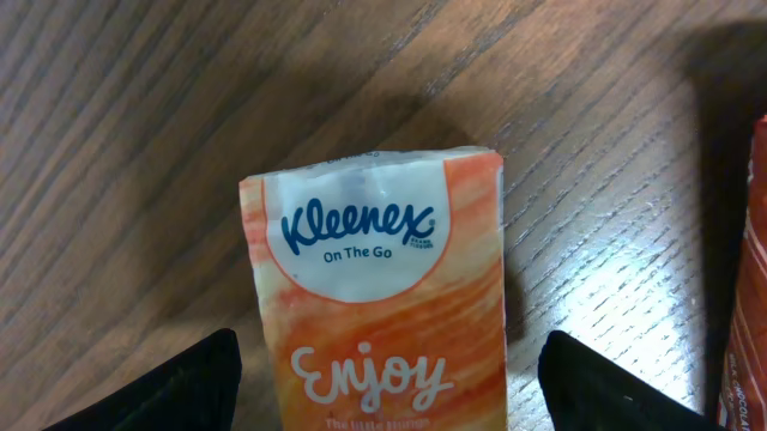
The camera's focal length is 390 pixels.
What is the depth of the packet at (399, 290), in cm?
7.3
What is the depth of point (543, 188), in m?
0.10
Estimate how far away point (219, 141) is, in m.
0.10
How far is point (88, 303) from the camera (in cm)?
12.0
